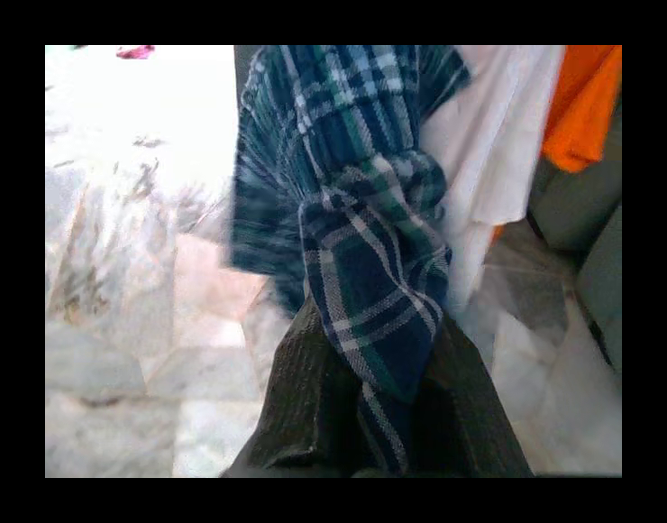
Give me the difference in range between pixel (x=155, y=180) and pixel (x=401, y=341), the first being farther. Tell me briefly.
Pixel (x=155, y=180) sits 48.1 inches further back.
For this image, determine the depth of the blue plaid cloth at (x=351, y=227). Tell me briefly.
2.7 inches or so.
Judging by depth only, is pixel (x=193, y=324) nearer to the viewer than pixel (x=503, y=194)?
no
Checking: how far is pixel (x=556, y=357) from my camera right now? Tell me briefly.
About 35.3 inches.
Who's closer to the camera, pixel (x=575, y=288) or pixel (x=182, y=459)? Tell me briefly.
Looks like pixel (x=182, y=459).
